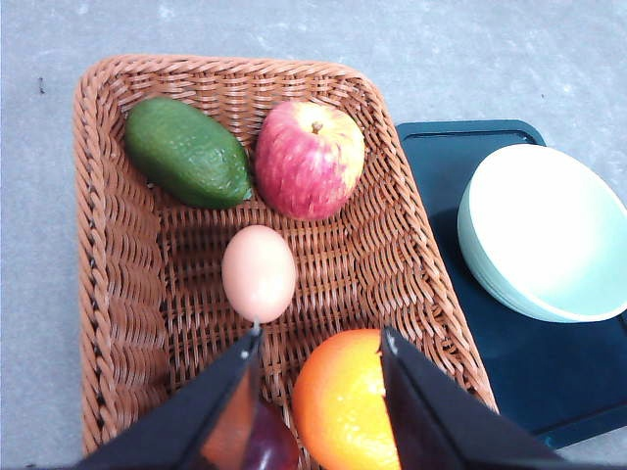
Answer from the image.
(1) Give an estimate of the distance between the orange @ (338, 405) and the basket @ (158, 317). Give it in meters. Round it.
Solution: About 0.12 m apart.
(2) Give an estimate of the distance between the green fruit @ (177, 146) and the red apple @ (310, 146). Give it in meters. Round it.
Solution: About 0.08 m apart.
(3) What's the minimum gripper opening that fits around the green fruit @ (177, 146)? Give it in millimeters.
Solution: I'd estimate 52 mm.
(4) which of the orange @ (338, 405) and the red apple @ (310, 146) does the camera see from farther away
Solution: The red apple is the farther one.
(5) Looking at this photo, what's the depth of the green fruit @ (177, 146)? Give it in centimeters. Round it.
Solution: Roughly 26 cm.
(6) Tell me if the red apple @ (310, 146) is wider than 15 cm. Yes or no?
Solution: no
